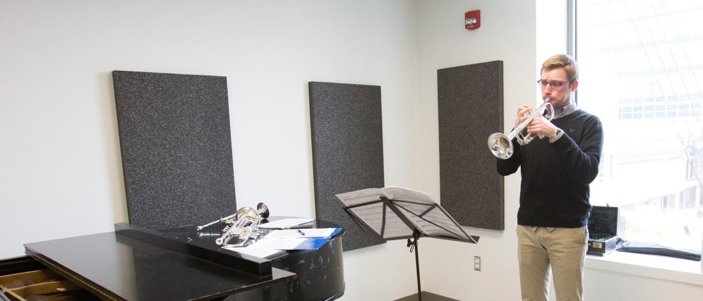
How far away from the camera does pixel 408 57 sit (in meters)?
3.74

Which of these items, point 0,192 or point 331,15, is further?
point 331,15

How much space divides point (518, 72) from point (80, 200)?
2713 millimetres

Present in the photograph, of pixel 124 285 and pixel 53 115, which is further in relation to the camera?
pixel 53 115

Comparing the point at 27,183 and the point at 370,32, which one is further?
the point at 370,32

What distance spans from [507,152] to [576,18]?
1.63 m

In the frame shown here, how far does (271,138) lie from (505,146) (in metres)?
1.45

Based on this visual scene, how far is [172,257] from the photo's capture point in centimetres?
163

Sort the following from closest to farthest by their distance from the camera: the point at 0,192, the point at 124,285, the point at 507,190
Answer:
the point at 124,285 < the point at 0,192 < the point at 507,190

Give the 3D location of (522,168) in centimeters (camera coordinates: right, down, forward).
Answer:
(85, 9, 232)

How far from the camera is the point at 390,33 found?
3619 mm

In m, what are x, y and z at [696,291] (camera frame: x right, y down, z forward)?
(1.86, 0.76, 2.51)

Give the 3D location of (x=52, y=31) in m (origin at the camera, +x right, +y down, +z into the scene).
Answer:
(-1.40, -0.56, 2.19)

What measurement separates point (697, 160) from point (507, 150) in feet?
4.89

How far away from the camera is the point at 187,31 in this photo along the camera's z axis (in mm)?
2596

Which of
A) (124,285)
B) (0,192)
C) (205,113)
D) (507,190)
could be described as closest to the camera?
(124,285)

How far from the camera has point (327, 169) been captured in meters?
3.21

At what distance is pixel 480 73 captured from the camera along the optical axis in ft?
10.8

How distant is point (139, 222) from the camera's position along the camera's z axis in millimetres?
2391

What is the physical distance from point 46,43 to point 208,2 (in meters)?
0.86

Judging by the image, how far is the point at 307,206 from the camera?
10.3 feet

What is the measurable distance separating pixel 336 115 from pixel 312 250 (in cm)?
163

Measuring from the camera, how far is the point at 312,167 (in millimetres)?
3174
